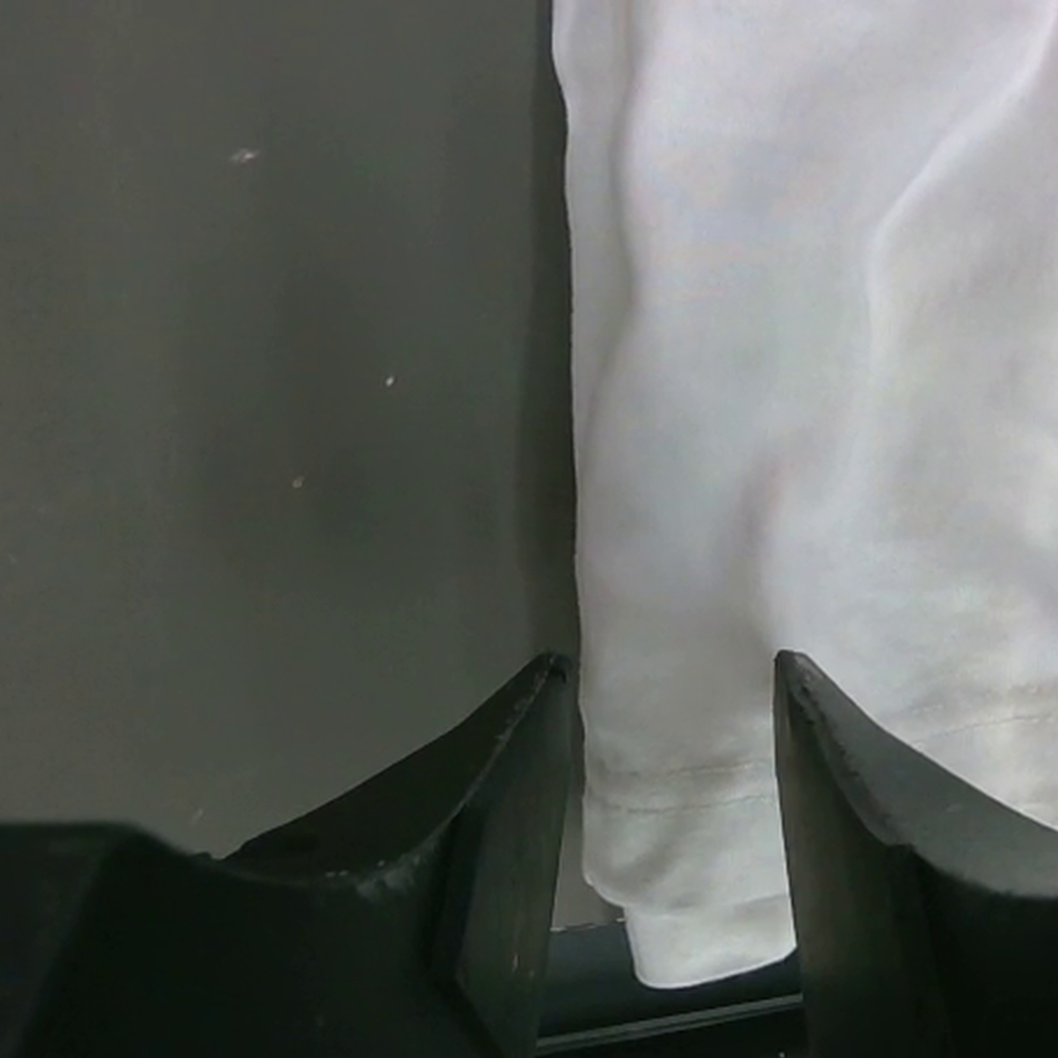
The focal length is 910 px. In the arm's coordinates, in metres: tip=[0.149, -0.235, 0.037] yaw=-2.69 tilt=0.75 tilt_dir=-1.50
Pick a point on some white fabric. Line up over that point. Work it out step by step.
White fabric: pixel (964, 295)
Going straight down, the gripper lands at: (652, 658)
Gap right in the picture: about 0.059 m
Gap up in the picture: about 0.062 m
Picture right, in the arm's axes = (cos(yaw), sin(yaw)) = (cos(-2.69), sin(-2.69)) = (-0.900, -0.436)
Picture up, in the arm's axes = (-sin(yaw), cos(yaw)) = (0.436, -0.900)
Move = gap right * picture right + gap up * picture up = 0.059 * (-0.900, -0.436) + 0.062 * (0.436, -0.900) = (-0.026, -0.082) m
New position = tip + move = (0.149, -0.235) + (-0.026, -0.082) = (0.123, -0.317) m
Distance to move = sqrt((-0.026)^2 + (-0.082)^2) = 0.086 m
Already lined up (within 0.02 m)? 0.086 >= 0.02, so no
